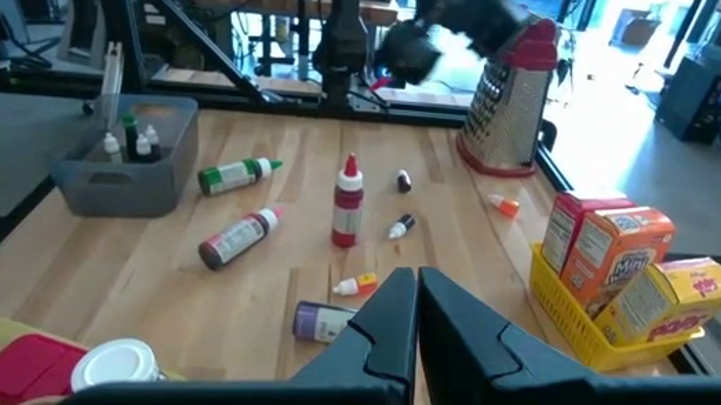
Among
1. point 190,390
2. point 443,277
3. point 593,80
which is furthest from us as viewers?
point 593,80

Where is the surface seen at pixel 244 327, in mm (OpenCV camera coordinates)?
(-113, 123, 443)

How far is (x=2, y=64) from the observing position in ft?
2.68

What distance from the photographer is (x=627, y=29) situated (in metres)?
4.36

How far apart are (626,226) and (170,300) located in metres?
0.45

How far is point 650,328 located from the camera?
372mm

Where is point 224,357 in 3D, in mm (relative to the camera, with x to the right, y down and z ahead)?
(-125, 143, 413)

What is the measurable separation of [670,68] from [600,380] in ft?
15.51

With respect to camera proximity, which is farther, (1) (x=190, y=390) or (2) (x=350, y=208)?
(2) (x=350, y=208)

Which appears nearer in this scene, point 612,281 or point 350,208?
point 612,281

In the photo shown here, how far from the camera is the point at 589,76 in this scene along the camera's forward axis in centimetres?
401.1

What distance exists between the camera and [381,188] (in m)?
0.67

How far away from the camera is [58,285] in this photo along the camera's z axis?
18.30 inches

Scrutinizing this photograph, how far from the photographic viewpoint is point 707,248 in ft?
6.70

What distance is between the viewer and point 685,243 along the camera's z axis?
2.06 m

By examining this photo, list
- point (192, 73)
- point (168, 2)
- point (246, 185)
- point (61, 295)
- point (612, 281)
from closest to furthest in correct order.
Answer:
point (612, 281) → point (61, 295) → point (246, 185) → point (168, 2) → point (192, 73)

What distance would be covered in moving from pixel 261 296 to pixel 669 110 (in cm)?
367.4

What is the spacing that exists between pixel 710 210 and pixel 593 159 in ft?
2.23

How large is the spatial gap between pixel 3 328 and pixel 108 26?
593mm

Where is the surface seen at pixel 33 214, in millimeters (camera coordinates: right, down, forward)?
(-393, 15, 554)

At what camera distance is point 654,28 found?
428.2 centimetres

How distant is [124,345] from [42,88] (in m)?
0.76

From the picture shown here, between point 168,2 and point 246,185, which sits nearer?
point 246,185
